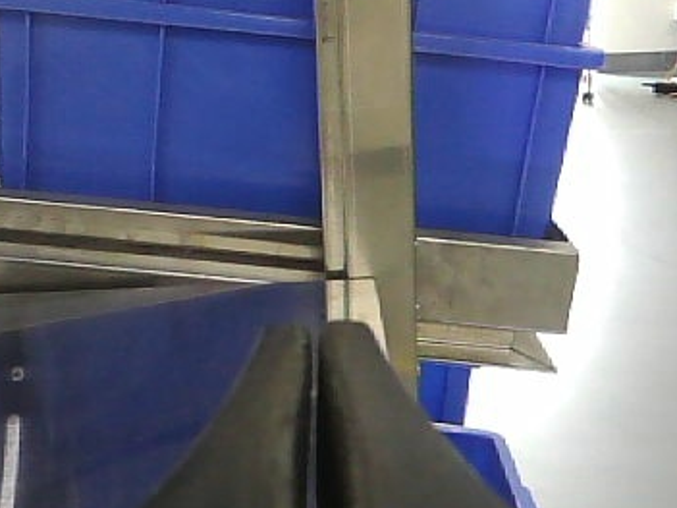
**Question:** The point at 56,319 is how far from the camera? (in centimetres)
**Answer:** I'd estimate 63.5 cm.

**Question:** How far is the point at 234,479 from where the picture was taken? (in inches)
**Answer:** I'd estimate 3.3 in.

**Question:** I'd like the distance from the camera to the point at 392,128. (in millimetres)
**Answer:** It's 660 mm away.

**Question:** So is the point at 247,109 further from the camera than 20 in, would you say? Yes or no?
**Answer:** Yes.

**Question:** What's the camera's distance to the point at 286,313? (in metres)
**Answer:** Around 0.629 m.

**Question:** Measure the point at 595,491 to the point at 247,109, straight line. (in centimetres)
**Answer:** approx 141.8 cm

